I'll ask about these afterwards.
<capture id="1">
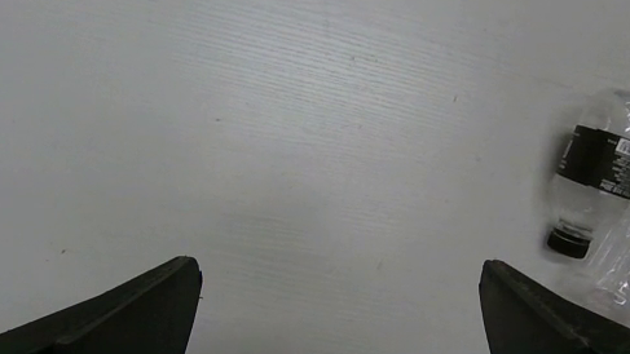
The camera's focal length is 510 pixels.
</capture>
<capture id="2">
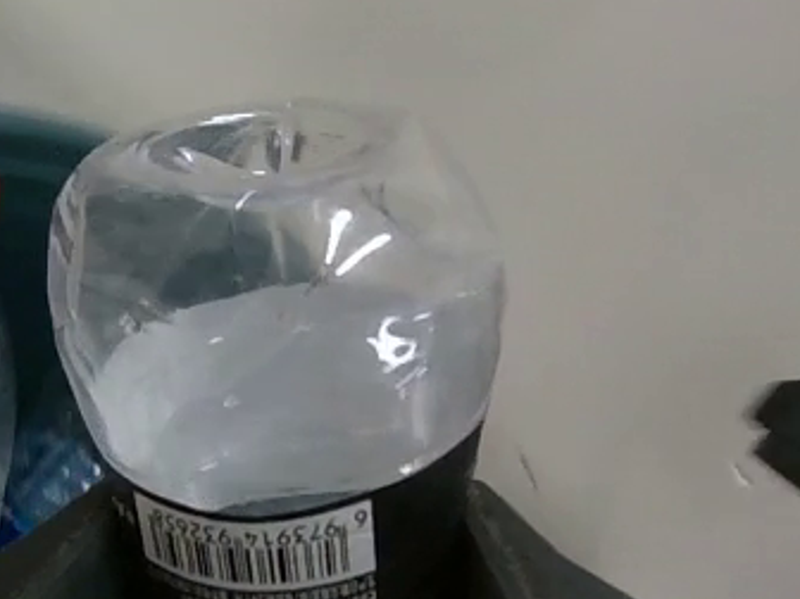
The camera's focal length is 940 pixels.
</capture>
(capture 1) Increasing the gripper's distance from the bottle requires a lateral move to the left.
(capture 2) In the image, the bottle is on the left.
